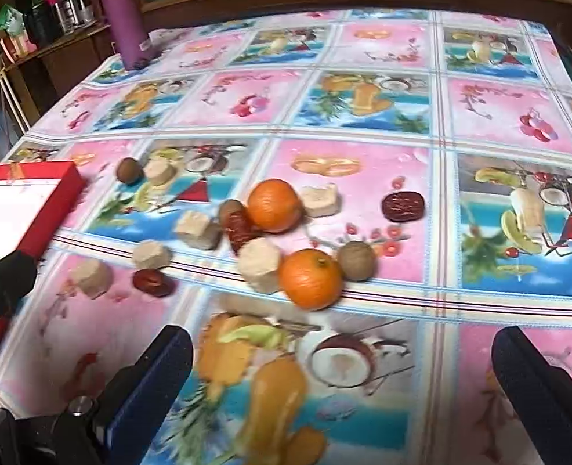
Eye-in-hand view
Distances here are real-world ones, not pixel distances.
The straight-line distance between pixel [409, 108] and pixel [110, 377] is 32.0 cm.
The straight-line distance between pixel [167, 243] and pixel [488, 273] is 20.8 cm.
The straight-line distance between pixel [558, 27] and pixel [354, 152] is 120.4 cm.
Pixel [409, 108] lies at roughly 30.3 cm from the camera.
Seen from the camera, pixel [488, 273] lies at a depth of 18.0 cm.
Pixel [167, 243] lies at roughly 24.2 cm from the camera.
The camera sees pixel [558, 27] at a depth of 80.9 cm.
